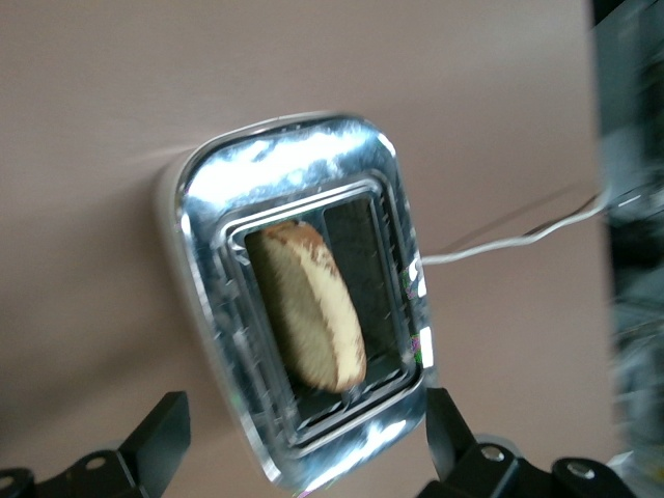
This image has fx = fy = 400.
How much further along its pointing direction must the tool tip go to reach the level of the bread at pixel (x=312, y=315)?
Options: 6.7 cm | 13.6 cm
6.7 cm
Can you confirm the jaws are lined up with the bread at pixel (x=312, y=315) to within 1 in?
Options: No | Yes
Yes
